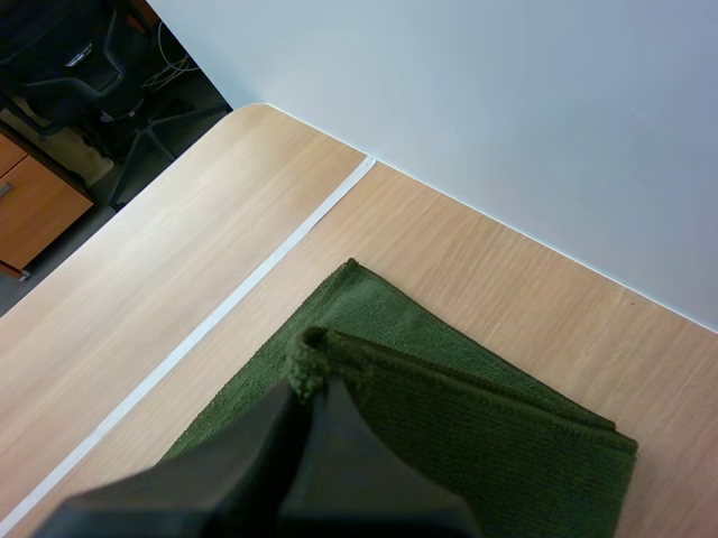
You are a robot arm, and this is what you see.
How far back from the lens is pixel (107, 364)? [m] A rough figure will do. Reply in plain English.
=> Along the camera's viewing axis, pixel (107, 364) is 0.35 meters out.
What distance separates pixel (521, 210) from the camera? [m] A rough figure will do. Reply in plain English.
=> Along the camera's viewing axis, pixel (521, 210) is 0.25 meters out.
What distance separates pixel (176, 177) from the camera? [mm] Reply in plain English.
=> The depth of pixel (176, 177) is 452 millimeters.
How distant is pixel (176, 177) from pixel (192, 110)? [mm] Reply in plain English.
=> The direct distance between pixel (192, 110) and pixel (176, 177) works out to 1858 millimeters.
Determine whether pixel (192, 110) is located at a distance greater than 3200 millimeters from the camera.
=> no
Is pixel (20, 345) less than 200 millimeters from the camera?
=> no
